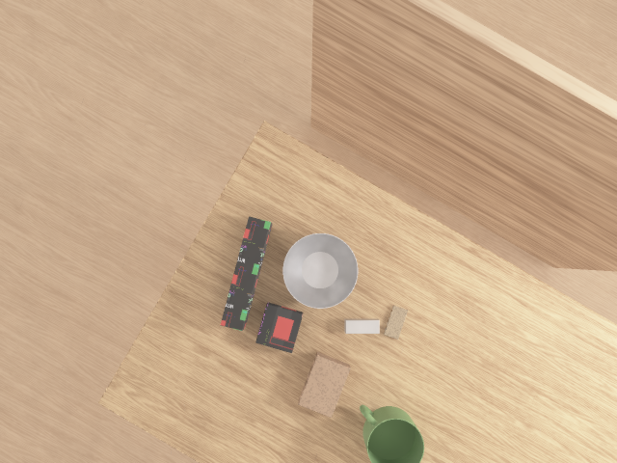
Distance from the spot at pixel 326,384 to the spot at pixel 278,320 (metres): 0.128
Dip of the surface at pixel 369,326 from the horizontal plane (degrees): 0
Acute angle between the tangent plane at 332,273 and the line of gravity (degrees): 89
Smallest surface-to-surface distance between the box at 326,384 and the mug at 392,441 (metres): 0.036
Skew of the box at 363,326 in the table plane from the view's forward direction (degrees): 90
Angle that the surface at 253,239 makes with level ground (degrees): 0
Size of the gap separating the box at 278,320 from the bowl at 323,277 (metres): 0.019
